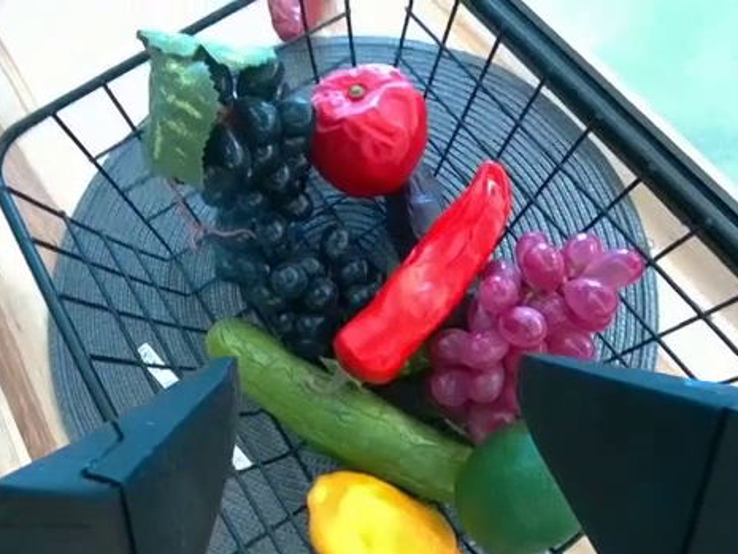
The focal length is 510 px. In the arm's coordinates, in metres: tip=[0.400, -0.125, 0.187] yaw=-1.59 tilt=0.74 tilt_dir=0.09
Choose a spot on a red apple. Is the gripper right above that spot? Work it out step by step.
Red apple: pixel (370, 111)
Where the gripper would land: (382, 436)
Error right in the picture ≈ -0.002 m
Error up in the picture ≈ 0.144 m
Picture right, in the arm's axes = (cos(yaw), sin(yaw)) = (cos(-1.59), sin(-1.59)) = (-0.019, -1.000)
Picture up, in the arm's axes = (-sin(yaw), cos(yaw)) = (1.000, -0.019)
Move = error right × picture right + error up × picture up = -0.002 × (-0.019, -1.000) + 0.144 × (1.000, -0.019) = (0.144, -0.001) m
Goal = tip + move = (0.400, -0.125) + (0.144, -0.001) = (0.544, -0.126) m
Distance to move = √(0.144² + (-0.001)²) = 0.144 m
Lined up (within 0.02 m)? 0.144 ≥ 0.02, so no
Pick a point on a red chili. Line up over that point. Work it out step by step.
Red chili: pixel (427, 277)
Where the gripper would land: (382, 436)
Error right in the picture ≈ 0.024 m
Error up in the picture ≈ 0.070 m
Picture right, in the arm's axes = (cos(yaw), sin(yaw)) = (cos(-1.59), sin(-1.59)) = (-0.019, -1.000)
Picture up, in the arm's axes = (-sin(yaw), cos(yaw)) = (1.000, -0.019)
Move = error right × picture right + error up × picture up = 0.024 × (-0.019, -1.000) + 0.070 × (1.000, -0.019) = (0.070, -0.025) m
Goal = tip + move = (0.400, -0.125) + (0.070, -0.025) = (0.470, -0.150) m
Distance to move = √(0.070² + (-0.025)²) = 0.074 m
Lined up before moving (within 0.02 m)? 0.074 ≥ 0.02, so no
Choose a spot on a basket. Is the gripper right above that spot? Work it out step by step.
Basket: pixel (56, 191)
Where the gripper would land: (382, 436)
Error right in the picture ≈ -0.219 m
Error up in the picture ≈ 0.165 m
Picture right, in the arm's axes = (cos(yaw), sin(yaw)) = (cos(-1.59), sin(-1.59)) = (-0.019, -1.000)
Picture up, in the arm's axes = (-sin(yaw), cos(yaw)) = (1.000, -0.019)
Move = error right × picture right + error up × picture up = -0.219 × (-0.019, -1.000) + 0.165 × (1.000, -0.019) = (0.169, 0.216) m
Goal = tip + move = (0.400, -0.125) + (0.169, 0.216) = (0.569, 0.091) m
Distance to move = √(0.169² + 0.216²) = 0.274 m
Lined up (within 0.02 m)? 0.274 ≥ 0.02, so no
